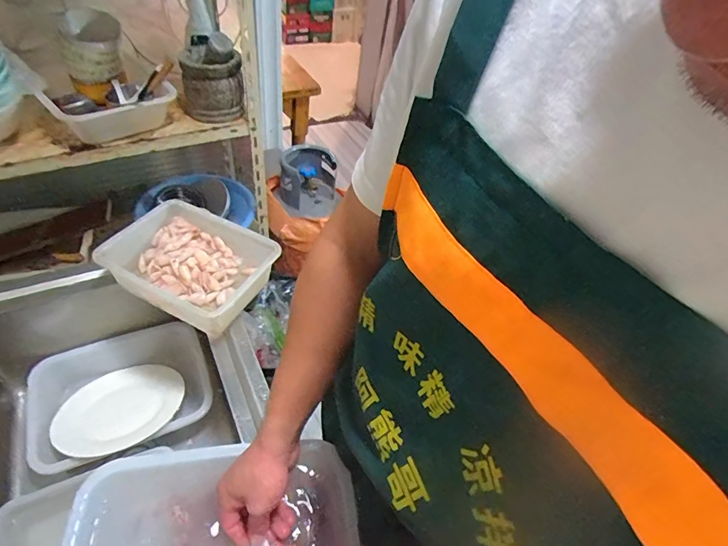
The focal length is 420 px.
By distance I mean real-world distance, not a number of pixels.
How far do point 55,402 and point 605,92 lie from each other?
102.3 centimetres

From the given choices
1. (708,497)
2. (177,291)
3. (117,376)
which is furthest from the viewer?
(117,376)

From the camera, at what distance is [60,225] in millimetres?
1031

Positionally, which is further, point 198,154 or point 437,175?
point 198,154

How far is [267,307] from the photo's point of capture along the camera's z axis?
1.288 m

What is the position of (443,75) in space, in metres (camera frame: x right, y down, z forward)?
(0.045, -0.114, 0.248)

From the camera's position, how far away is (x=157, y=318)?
0.907 m

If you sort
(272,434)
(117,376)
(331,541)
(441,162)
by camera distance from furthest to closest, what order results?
(117,376) > (331,541) > (272,434) > (441,162)

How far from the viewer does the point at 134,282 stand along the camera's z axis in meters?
0.714

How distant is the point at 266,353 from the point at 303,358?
850 millimetres

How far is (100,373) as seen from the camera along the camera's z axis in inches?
34.48

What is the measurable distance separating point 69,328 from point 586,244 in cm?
93.4

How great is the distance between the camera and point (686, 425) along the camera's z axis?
0.606 feet

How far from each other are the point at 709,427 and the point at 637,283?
6.2 cm

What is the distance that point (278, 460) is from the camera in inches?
19.05

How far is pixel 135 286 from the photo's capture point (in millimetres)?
723

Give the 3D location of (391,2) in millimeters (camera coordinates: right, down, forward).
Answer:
(155, -1591, 2505)

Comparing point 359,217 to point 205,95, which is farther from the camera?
point 205,95

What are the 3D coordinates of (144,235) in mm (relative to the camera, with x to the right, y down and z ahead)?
(-433, -73, 802)

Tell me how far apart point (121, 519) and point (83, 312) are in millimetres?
464

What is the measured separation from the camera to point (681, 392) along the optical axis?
0.185 metres

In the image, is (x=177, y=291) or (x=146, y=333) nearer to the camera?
(x=177, y=291)

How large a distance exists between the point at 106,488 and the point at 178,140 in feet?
2.335
